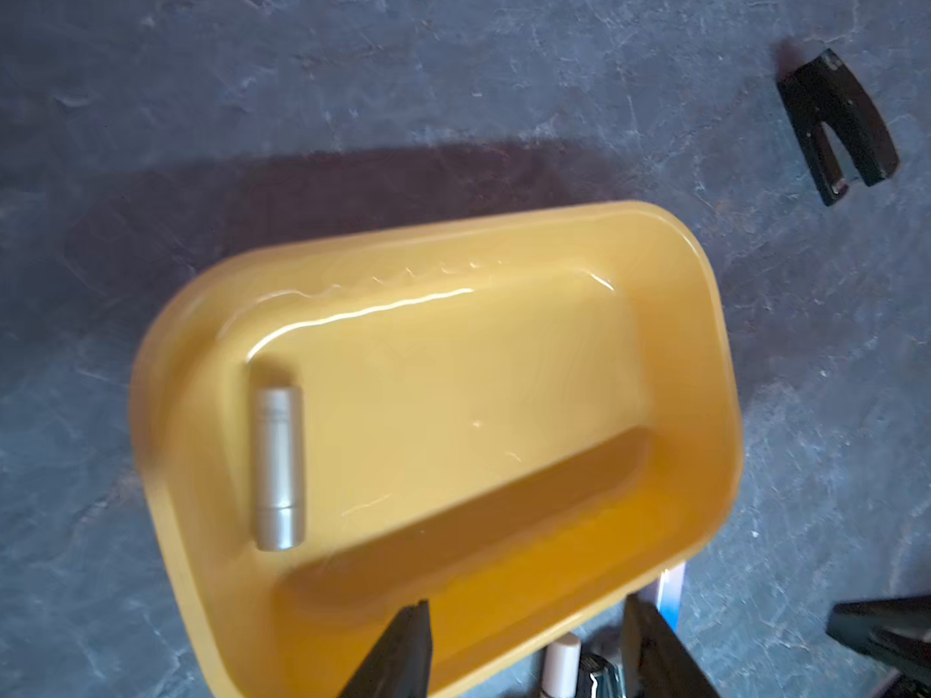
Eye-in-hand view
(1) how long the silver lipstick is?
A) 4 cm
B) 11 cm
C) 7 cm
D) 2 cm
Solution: C)
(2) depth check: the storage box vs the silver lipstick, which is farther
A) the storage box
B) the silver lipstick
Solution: A)
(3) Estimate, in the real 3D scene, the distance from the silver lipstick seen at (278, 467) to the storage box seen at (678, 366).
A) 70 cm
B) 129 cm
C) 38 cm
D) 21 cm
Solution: D)
